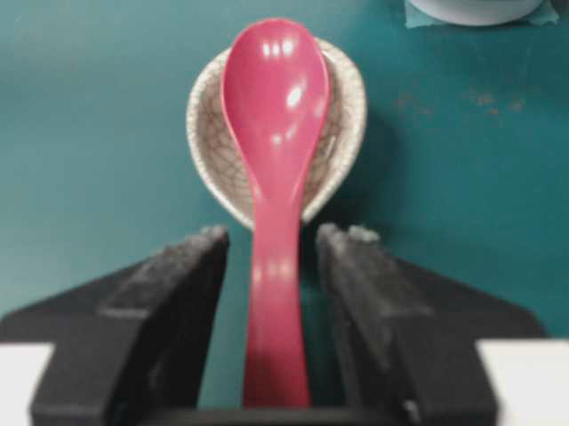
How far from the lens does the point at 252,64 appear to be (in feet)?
0.69

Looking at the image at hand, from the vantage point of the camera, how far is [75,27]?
283mm

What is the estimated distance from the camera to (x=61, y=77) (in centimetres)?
26.1

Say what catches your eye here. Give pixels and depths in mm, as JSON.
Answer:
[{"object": "spoon", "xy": [275, 106], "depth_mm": 205}]

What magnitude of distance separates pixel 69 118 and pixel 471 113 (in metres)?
0.17

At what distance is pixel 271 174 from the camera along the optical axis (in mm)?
189

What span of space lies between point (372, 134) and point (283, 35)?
5.0 cm

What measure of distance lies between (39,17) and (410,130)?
19.7 centimetres

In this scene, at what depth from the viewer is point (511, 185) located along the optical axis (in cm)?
20.4

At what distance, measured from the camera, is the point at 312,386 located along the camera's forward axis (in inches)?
6.68

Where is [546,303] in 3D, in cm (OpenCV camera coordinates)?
(8.1, 2.5, 17.7)

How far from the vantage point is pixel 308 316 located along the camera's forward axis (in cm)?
18.3

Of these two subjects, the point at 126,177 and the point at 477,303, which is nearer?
the point at 477,303

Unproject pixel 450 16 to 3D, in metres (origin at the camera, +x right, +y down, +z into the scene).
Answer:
(0.074, -0.089, 0.251)

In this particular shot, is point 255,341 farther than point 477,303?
Yes

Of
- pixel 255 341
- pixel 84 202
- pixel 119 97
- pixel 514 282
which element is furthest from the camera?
pixel 119 97

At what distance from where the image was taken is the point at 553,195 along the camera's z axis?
200mm

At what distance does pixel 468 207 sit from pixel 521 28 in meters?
0.10
